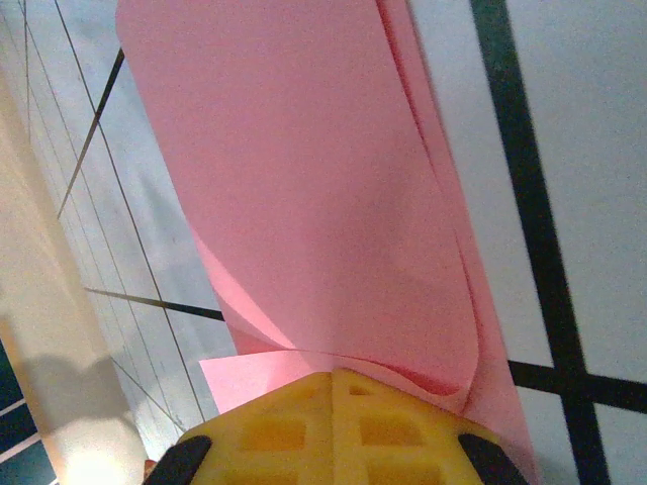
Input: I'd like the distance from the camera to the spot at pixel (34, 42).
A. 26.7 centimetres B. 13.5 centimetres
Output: A
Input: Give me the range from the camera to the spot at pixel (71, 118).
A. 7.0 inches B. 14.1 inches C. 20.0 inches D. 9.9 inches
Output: D
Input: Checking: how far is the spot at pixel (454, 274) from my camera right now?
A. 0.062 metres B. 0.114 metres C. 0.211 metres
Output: A
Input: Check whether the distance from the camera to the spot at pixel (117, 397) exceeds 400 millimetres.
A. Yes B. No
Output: A
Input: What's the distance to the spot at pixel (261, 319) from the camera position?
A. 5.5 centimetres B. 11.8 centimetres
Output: B
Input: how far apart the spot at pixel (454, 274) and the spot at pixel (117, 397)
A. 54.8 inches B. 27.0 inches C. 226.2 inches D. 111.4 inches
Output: B
